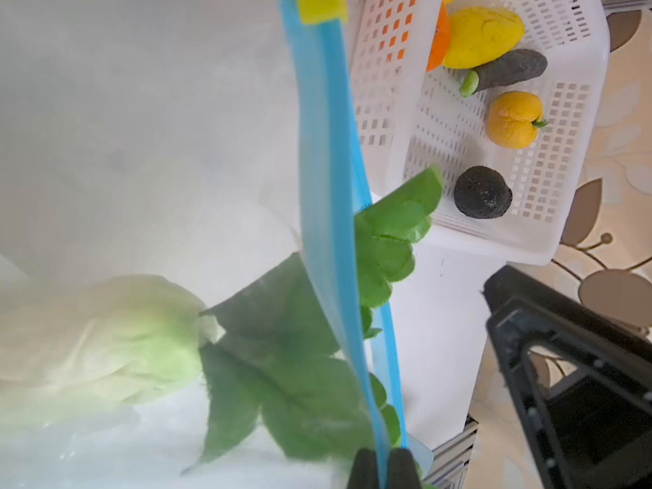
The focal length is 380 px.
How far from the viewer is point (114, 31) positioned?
219 millimetres

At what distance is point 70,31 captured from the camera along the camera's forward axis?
8.23 inches

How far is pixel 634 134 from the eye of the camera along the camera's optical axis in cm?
52.8

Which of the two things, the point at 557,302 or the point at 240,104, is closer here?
the point at 557,302

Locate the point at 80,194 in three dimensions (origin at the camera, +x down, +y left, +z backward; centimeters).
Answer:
(-2.4, 12.7, -22.5)

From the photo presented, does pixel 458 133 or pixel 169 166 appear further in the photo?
pixel 458 133

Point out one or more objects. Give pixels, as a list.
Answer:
- zipper [329, 151]

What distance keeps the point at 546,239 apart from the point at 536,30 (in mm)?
228

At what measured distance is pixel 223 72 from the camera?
257mm

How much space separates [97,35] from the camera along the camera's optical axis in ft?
0.706

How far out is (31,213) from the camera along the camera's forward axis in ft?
0.706

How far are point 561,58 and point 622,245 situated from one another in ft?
0.952

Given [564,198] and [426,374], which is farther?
[426,374]

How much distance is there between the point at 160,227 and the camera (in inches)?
9.95

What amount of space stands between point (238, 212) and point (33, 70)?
122 mm

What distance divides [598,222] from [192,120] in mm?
605

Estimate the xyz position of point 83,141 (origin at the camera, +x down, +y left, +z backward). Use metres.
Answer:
(-0.050, 0.123, -0.222)

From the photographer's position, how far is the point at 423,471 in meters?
0.427
